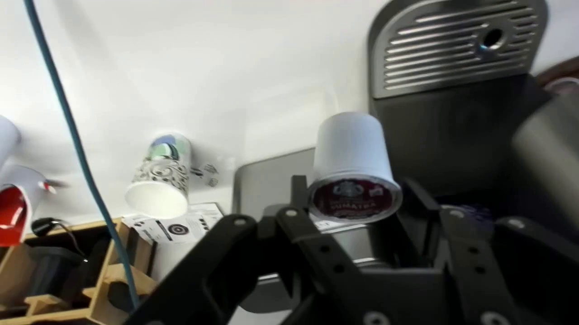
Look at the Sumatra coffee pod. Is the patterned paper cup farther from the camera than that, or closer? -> Farther
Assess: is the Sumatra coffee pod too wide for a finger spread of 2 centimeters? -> Yes
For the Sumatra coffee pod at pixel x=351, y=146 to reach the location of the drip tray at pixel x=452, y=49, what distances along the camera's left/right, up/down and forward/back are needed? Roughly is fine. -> 16 centimeters to the right, 13 centimeters up and 23 centimeters forward
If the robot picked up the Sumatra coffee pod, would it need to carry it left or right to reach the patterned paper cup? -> Left
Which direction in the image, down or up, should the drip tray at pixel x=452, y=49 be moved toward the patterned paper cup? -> Down
